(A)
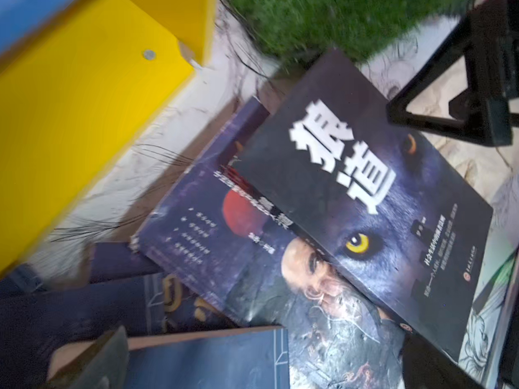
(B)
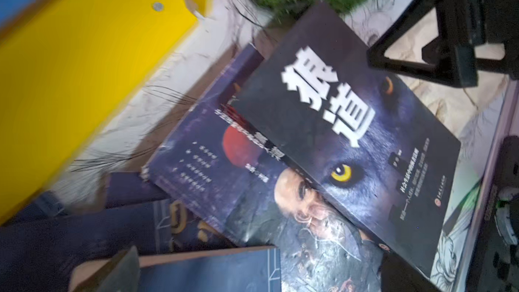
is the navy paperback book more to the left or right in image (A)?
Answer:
right
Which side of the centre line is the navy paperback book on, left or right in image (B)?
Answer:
right
